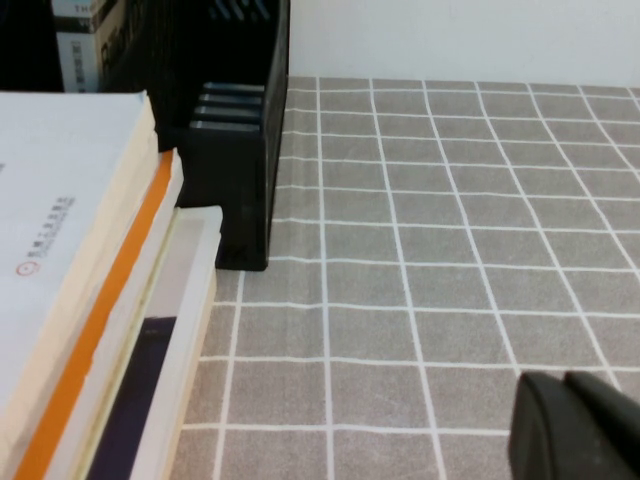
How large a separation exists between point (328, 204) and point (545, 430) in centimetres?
32.9

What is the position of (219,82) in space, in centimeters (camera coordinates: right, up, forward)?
(-8.9, 15.5, 55.0)

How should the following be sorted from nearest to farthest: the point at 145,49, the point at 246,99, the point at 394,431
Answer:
the point at 394,431 → the point at 145,49 → the point at 246,99

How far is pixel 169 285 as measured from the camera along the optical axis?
284 mm

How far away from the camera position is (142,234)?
0.255 m

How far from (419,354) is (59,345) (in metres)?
0.187

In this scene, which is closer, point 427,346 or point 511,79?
point 427,346

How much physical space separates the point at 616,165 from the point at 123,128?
383 millimetres

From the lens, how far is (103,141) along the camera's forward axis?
9.96 inches

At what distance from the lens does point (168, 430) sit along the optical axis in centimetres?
23.2

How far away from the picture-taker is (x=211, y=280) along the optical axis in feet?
1.012

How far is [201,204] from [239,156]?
0.037m

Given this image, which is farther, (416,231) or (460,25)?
(460,25)

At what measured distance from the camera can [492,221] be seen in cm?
41.2

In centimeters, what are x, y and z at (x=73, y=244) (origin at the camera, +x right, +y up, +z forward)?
(-8.2, 0.3, 20.4)

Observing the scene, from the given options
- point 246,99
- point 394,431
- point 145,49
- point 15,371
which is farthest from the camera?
point 246,99

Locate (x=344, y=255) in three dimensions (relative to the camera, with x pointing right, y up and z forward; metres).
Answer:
(0.016, -0.001, 0.376)

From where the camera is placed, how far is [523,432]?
0.111 meters

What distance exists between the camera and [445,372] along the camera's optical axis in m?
0.311

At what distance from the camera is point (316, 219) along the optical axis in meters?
0.403

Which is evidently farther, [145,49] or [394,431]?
[145,49]

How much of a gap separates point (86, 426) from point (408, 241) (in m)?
0.242

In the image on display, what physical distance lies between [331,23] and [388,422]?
382 mm
